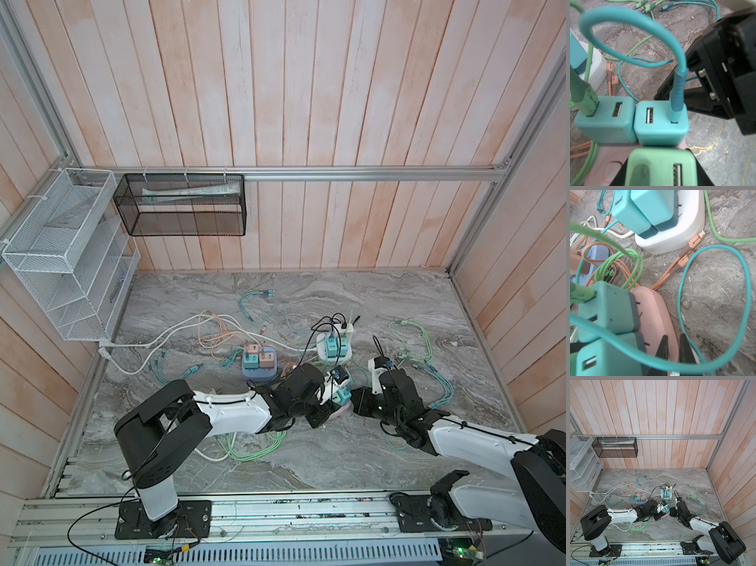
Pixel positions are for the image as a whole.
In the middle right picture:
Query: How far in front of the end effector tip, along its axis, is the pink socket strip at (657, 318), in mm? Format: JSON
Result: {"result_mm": 13}
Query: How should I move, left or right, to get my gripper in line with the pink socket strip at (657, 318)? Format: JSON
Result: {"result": "left"}
